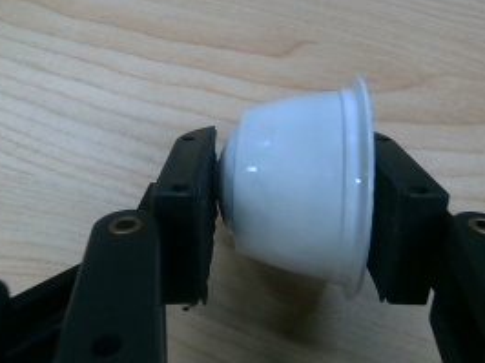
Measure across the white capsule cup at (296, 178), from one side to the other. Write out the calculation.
Real size ≈ 3.8 cm
Edge pixels: (296, 97), (296, 270)
Apparent size = 270 - 97 = 173 px
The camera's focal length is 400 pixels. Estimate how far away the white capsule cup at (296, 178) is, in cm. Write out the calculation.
Distance from the camera = focal length * real size / apparent size = 400 * 3.8 / 173 = 8.8 cm
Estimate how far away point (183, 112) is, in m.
0.138
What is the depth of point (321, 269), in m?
0.080
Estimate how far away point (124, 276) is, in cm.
5.7
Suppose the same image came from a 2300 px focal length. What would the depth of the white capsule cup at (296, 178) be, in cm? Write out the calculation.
Distance from the camera = focal length * real size / apparent size = 2300 * 3.8 / 173 = 50.5 cm
